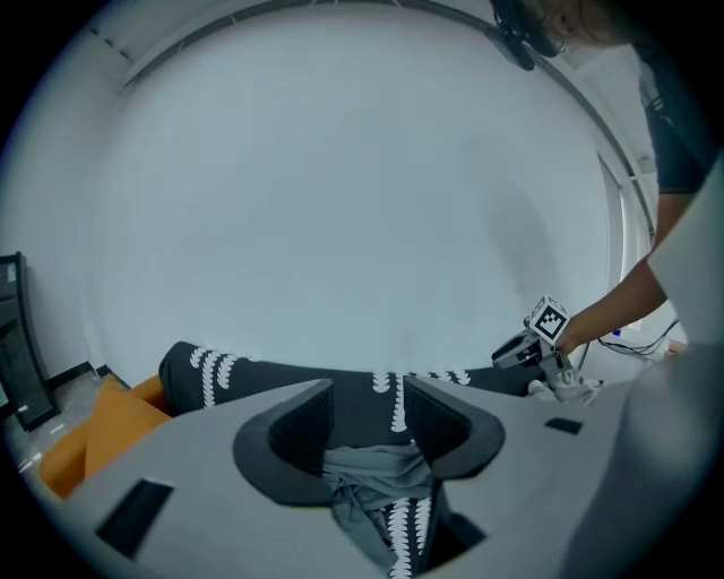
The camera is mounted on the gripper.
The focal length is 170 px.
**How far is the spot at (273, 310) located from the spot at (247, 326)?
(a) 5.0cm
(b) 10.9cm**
b

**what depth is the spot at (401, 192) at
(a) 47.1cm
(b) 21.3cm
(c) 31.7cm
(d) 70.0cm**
a

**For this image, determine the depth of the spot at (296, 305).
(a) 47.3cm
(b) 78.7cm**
a

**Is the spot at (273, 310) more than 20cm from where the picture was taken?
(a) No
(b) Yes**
b

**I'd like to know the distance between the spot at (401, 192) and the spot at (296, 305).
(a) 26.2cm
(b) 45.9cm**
b

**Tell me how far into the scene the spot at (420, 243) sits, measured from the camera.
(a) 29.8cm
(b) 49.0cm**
b

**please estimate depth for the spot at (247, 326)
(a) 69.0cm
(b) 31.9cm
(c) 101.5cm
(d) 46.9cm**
d

